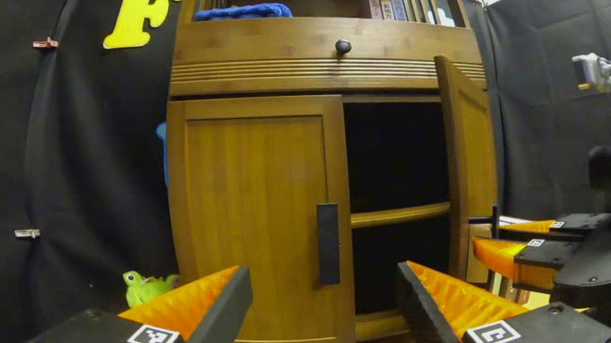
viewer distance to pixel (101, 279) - 0.783 m
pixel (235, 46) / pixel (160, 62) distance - 0.548 m
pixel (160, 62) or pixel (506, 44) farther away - Pixel (506, 44)
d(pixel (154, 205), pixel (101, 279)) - 0.403 m
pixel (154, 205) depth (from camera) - 0.841 m
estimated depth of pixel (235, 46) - 0.428 m
